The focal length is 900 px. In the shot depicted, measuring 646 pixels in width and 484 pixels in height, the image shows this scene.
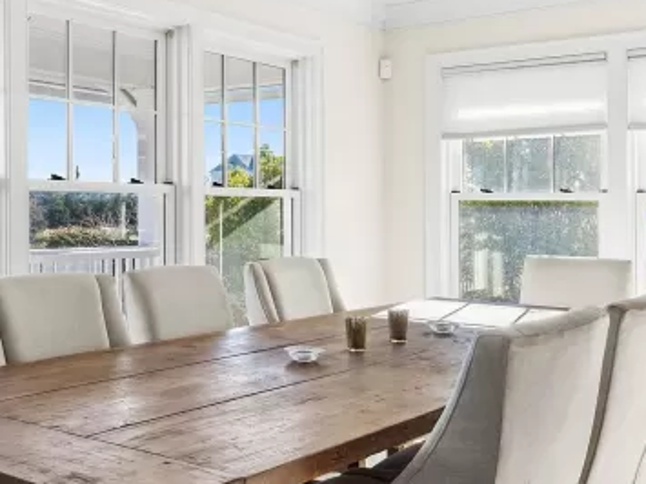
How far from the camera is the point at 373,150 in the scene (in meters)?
5.97

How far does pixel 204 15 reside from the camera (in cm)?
450

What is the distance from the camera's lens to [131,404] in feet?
6.61

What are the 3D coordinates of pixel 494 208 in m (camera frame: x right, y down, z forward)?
(1.06, -0.21, 5.77)

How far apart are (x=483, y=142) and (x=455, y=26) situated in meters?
0.76

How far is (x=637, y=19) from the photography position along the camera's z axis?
17.1ft

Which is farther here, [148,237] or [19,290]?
[148,237]

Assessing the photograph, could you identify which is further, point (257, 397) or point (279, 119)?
point (279, 119)

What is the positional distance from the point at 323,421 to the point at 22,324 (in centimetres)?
118

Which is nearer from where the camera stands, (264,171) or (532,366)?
(532,366)

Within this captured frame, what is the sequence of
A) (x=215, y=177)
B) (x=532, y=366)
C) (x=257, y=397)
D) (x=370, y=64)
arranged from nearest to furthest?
1. (x=532, y=366)
2. (x=257, y=397)
3. (x=215, y=177)
4. (x=370, y=64)

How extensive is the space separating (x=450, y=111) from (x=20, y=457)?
463 centimetres

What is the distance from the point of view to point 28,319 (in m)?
2.69

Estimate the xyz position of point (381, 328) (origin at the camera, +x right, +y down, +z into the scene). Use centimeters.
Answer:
(21, 32, 341)

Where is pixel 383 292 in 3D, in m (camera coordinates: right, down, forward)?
(0.39, 0.33, 6.08)

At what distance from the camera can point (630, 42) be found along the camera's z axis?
5.22m

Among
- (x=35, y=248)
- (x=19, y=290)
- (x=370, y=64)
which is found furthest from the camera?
(x=370, y=64)

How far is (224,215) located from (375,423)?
3117 millimetres

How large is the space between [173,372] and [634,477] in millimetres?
1284

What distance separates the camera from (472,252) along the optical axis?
585 cm

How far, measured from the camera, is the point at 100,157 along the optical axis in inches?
162

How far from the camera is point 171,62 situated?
4.45m

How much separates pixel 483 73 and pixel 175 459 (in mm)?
4521
